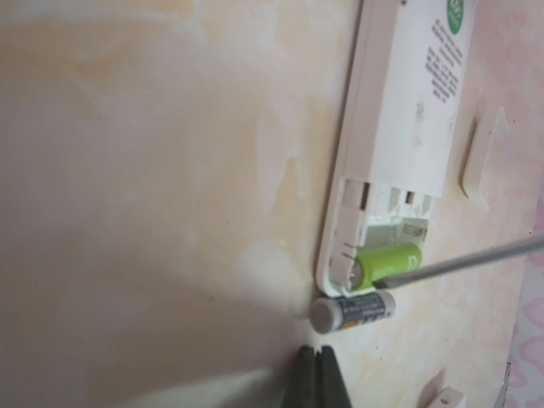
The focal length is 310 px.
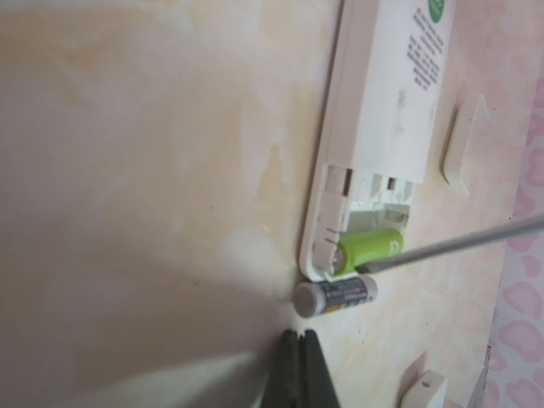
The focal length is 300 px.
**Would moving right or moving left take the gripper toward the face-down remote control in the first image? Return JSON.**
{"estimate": "right"}

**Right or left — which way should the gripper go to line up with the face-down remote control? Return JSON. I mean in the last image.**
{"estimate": "right"}

